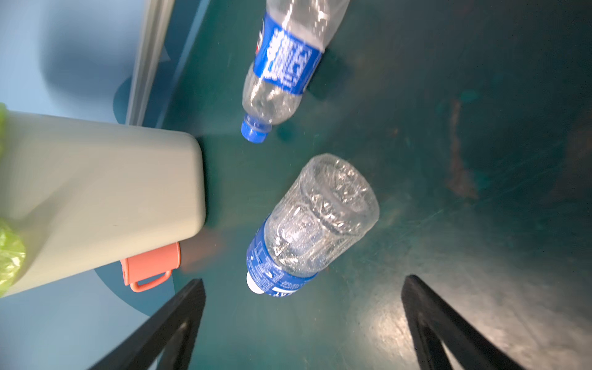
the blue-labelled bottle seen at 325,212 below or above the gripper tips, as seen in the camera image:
Above
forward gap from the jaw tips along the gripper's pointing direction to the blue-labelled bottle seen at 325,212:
4 cm
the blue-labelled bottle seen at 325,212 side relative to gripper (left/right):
Right
